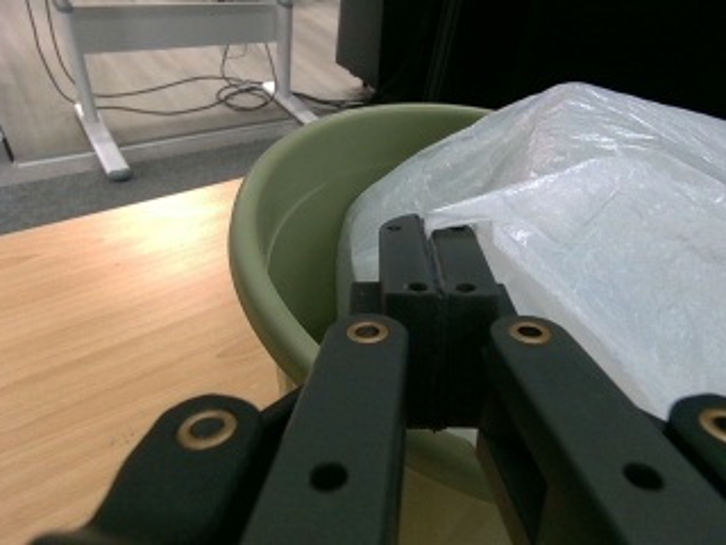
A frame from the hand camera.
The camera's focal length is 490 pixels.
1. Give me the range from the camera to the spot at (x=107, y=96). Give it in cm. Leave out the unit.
196
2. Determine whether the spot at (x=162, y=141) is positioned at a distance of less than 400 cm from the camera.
yes
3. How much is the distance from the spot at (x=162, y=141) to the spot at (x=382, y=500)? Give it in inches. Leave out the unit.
75
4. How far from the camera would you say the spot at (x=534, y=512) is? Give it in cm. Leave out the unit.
6
